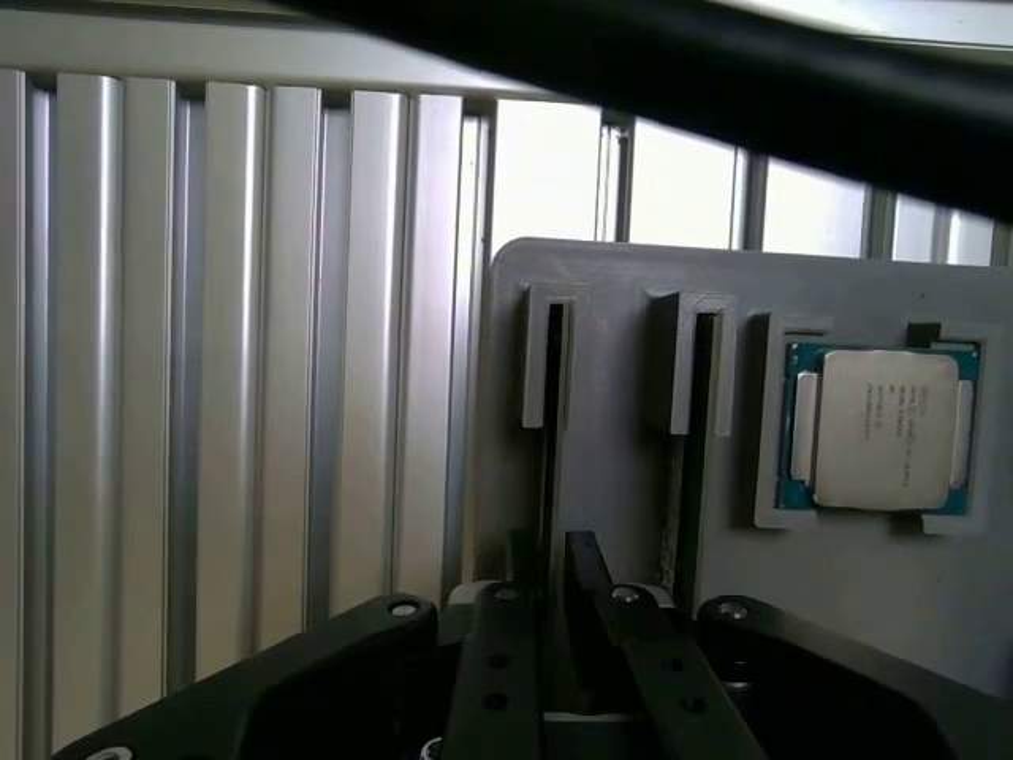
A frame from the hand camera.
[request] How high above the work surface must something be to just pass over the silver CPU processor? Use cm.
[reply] 2.1 cm.
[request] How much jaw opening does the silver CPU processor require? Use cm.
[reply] 4.8 cm.
